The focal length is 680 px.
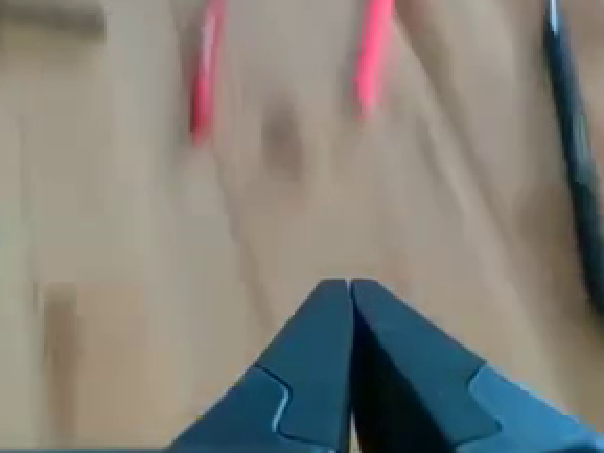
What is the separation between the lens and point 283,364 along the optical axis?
7.6 cm

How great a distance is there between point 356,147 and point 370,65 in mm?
39

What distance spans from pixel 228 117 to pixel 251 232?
55 millimetres

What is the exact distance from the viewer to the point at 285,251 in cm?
25.9

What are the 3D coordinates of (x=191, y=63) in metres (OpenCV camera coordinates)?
(-0.050, -0.073, 0.300)

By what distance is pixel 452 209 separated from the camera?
25.6 cm

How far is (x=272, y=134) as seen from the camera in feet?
0.919

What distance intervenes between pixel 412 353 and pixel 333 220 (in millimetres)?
183

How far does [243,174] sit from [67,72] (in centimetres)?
10.4

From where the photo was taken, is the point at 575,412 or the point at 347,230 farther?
the point at 347,230

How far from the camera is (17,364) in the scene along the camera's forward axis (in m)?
0.257

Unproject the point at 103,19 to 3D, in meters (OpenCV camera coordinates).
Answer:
(-0.095, -0.099, 0.318)

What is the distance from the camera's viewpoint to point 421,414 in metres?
0.067

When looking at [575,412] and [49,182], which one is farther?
[49,182]

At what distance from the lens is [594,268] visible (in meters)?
0.238

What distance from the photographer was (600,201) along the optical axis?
24.9 centimetres

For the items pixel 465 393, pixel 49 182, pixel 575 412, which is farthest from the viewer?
pixel 49 182

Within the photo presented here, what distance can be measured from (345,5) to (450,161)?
0.300 ft

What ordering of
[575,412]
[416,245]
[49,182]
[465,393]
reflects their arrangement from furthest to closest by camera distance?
[49,182] > [416,245] > [575,412] > [465,393]

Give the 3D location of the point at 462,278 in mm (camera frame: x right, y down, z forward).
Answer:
(57, 18, 246)

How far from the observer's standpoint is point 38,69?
12.26 inches

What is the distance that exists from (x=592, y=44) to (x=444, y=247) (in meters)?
0.108

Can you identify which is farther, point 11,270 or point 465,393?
point 11,270
